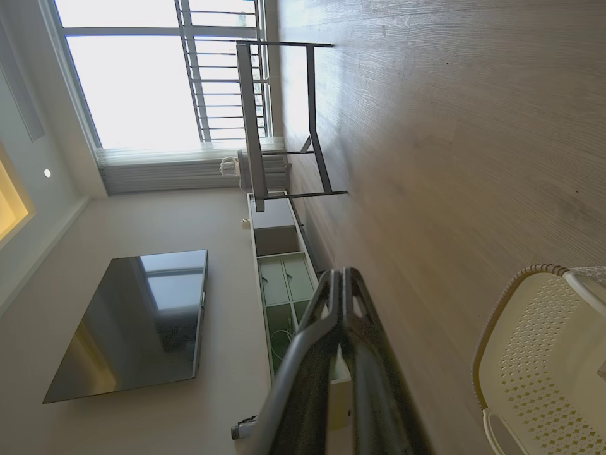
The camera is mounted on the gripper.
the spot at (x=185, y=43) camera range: 130.4 inches
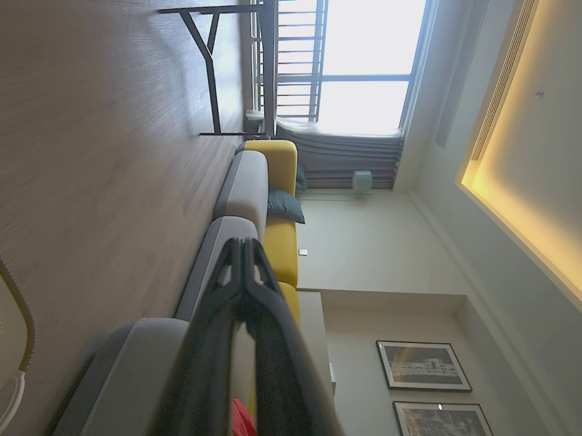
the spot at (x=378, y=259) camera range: 114.8 inches
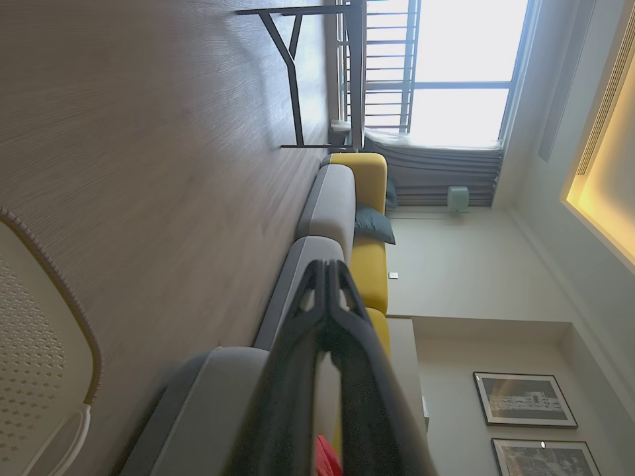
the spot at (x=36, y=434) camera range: 15.1 inches
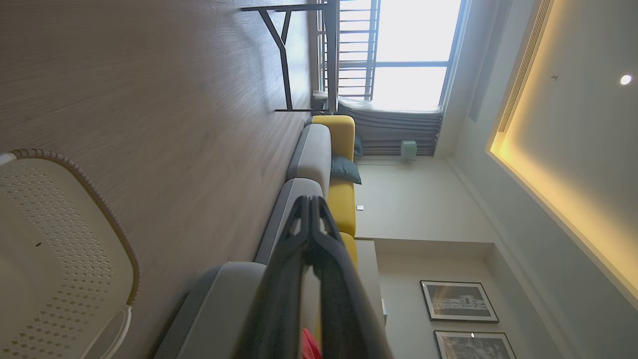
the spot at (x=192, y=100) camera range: 31.7 inches
